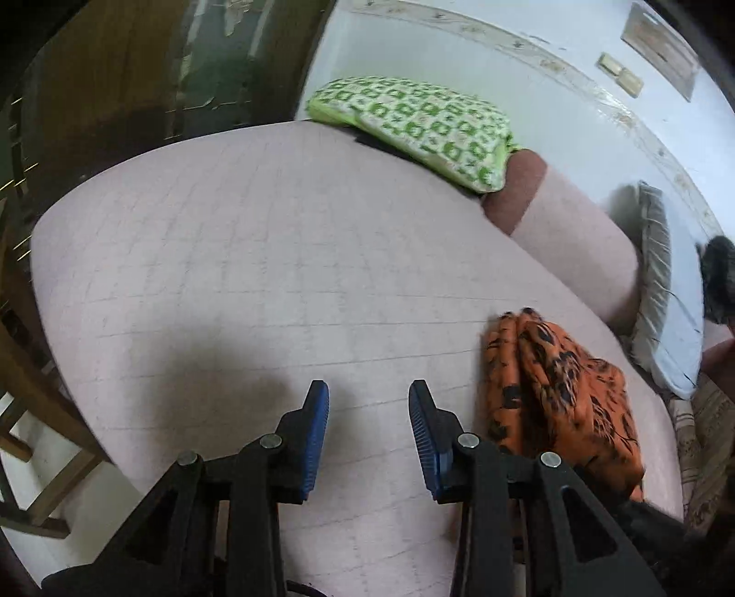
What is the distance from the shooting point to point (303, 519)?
0.121m

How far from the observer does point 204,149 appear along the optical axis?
15.14 inches

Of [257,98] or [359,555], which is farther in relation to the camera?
[257,98]

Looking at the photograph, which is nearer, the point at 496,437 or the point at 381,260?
the point at 496,437

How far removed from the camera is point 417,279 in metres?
0.319

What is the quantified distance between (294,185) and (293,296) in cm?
22.6

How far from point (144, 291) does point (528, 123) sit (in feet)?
3.164

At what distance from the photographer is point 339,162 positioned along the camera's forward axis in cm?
48.4

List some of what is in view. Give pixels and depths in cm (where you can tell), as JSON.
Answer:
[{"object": "garment", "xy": [561, 391], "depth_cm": 18.6}, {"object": "green patterned pillow", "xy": [414, 124], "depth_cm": 50.7}, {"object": "dark wooden cabinet", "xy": [115, 69]}, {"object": "grey pillow", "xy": [666, 312]}]

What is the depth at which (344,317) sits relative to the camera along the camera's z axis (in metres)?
0.240

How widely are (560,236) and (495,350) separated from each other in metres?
0.434

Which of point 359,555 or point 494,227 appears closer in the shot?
point 359,555

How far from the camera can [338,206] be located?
0.369 meters

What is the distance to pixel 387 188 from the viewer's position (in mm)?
473

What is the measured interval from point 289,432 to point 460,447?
2.17 inches

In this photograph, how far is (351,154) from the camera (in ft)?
1.725

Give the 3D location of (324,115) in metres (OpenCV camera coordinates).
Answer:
(-0.105, -0.506, 0.582)

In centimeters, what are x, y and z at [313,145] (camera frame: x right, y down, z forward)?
(-10.9, -35.3, 51.0)
